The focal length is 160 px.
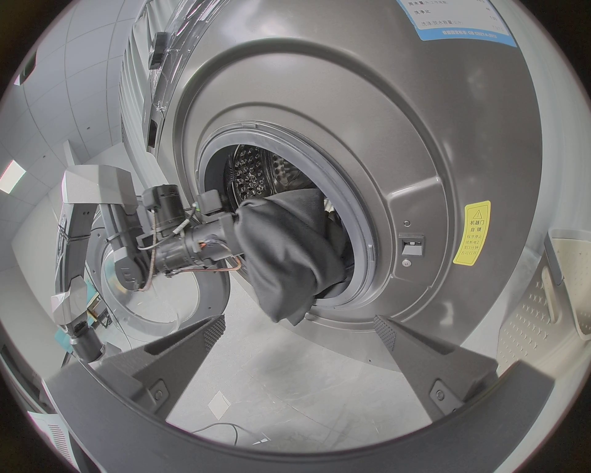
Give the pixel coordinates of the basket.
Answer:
[554,296]

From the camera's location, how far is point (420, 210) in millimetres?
98

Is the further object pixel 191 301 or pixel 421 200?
pixel 191 301

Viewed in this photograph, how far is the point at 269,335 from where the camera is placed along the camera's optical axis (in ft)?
2.012

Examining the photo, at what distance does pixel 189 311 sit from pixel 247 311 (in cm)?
44.0

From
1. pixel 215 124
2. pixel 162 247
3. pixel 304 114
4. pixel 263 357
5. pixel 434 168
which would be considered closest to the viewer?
pixel 434 168

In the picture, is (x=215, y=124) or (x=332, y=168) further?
(x=215, y=124)

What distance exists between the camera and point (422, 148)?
7.3cm

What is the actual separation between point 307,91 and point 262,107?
0.047 metres

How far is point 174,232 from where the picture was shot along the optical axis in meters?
0.196

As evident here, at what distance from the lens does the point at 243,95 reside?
114 mm

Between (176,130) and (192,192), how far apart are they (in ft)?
0.466

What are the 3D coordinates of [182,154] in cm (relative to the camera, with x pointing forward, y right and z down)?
(23.6, -20.7, -14.9)

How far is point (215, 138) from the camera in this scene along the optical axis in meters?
0.163

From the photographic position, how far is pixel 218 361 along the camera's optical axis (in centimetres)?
56.1

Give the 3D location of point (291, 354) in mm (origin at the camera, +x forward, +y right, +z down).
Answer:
(504, -14, 439)

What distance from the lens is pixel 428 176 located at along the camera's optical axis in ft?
0.264

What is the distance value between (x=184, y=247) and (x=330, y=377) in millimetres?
538
